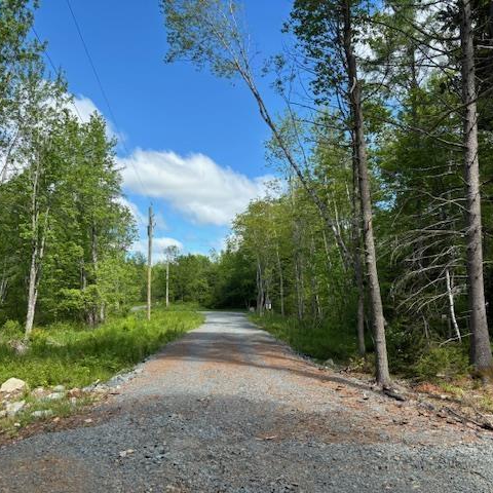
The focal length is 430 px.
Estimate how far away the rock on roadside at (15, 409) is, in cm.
689.8
